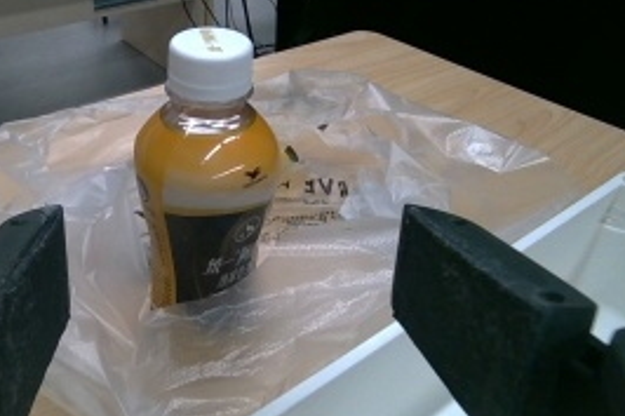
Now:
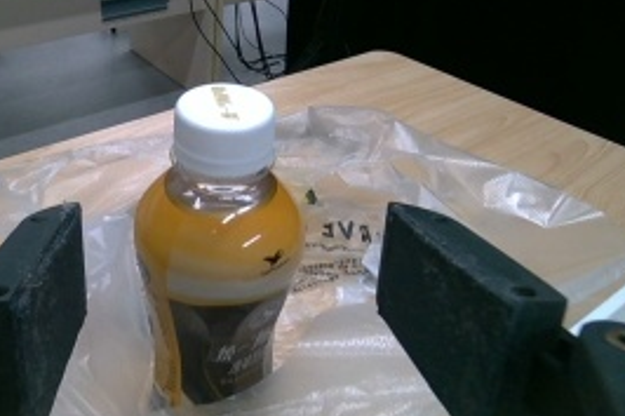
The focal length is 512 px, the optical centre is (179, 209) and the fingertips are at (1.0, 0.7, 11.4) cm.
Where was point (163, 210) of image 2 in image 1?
[159, 135]
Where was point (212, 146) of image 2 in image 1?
[200, 74]
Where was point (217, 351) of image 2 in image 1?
[206, 263]
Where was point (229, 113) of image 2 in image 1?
[214, 47]
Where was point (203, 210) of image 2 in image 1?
[193, 134]
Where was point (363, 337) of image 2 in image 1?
[330, 241]
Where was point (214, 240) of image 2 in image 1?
[202, 159]
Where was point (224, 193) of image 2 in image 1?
[211, 123]
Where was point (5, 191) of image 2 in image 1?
[16, 142]
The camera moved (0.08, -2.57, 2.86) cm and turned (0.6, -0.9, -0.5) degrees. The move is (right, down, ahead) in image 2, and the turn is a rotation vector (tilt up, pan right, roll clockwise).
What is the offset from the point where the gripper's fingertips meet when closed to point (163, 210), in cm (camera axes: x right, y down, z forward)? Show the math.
Same point in image 1: (159, 135)
Lens distortion: small
With the camera's turn undone = (159, 135) rotated by (-0.6, 0.9, 0.5) degrees = (168, 140)
Shift in y = 140 - 210 = -70 px
Pixels from centre = 140 - 209 = -69 px
Depth = (focal length * move down - pixels from centre * move ahead) / shift = (512 * (-2.57) - (-69) * 2.86) / (-70) = (-1315.84 - (-197.34)) / (-70) = -1118.5 / (-70) = 16.0 cm
Right of the camera = (x - centre x) * depth / focal length = (163 - 179) * 16.0 / 512 = -0.5 cm
Down from the camera = (y - centre y) * depth / focal length = (210 - 209) * 16.0 / 512 = 0.0 cm
From the fingertips = (right, down, depth) - fingertips = (-0.5, 0.0, 16.0) - (1.0, 0.7, 11.4) = (-1.5, -0.7, 4.6) cm
Between the fingers? no
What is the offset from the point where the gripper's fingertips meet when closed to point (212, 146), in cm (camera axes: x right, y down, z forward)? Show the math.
Same point in image 1: (200, 74)
Lens distortion: small
With the camera's turn undone = (200, 74) rotated by (-0.6, 0.9, 0.5) degrees = (209, 80)
Shift in y = 80 - 146 = -66 px
Pixels from centre = 80 - 209 = -129 px
Depth = (focal length * move down - pixels from centre * move ahead) / shift = (512 * (-2.57) - (-129) * 2.86) / (-66) = (-1315.84 - (-368.94)) / (-66) = -946.9 / (-66) = 14.3 cm
Right of the camera = (x - centre x) * depth / focal length = (212 - 179) * 14.3 / 512 = 0.9 cm
Down from the camera = (y - centre y) * depth / focal length = (146 - 209) * 14.3 / 512 = -1.8 cm
From the fingertips = (right, down, depth) - fingertips = (0.9, -1.8, 14.3) - (1.0, 0.7, 11.4) = (-0.1, -2.5, 2.9) cm
Between the fingers? no
